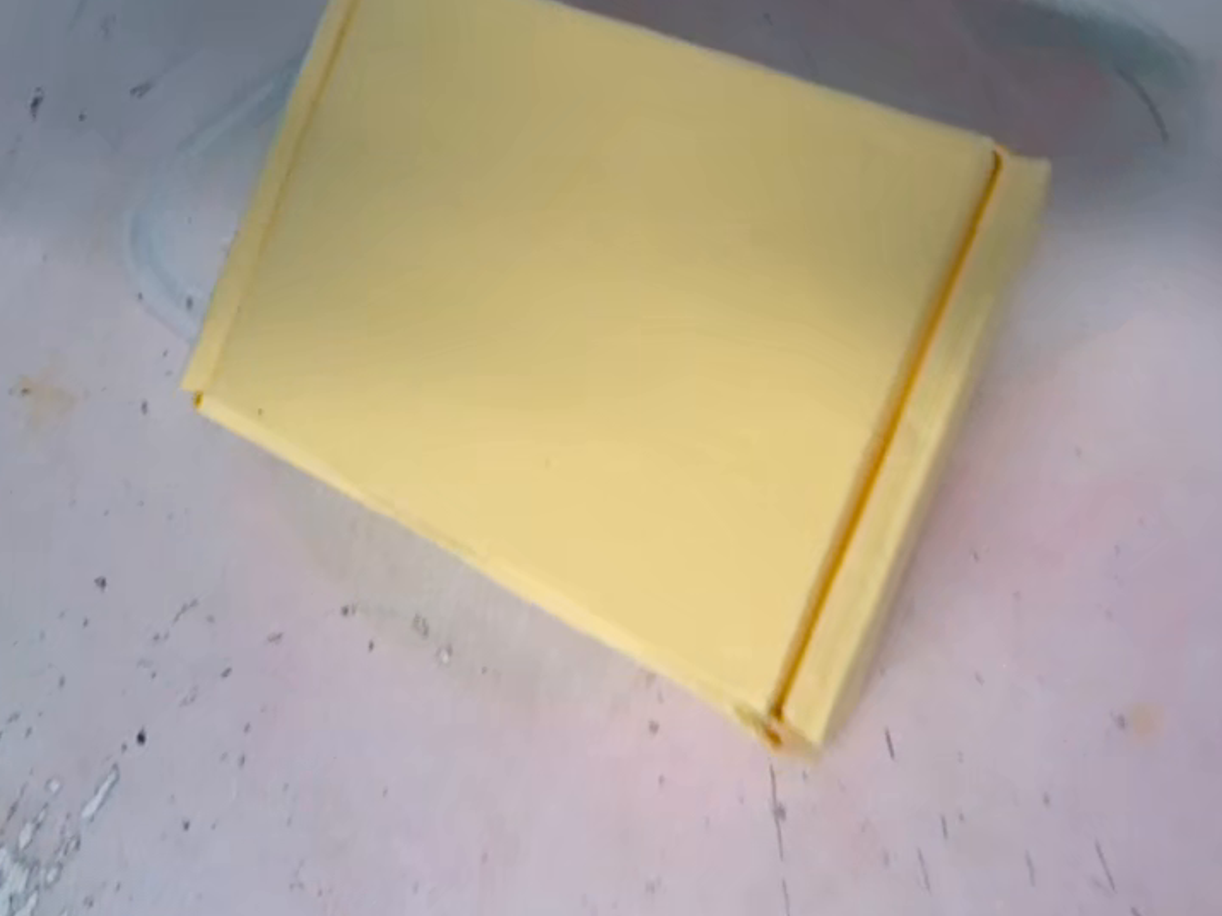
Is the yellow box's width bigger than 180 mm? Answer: No.
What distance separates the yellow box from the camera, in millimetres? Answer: 221 mm.
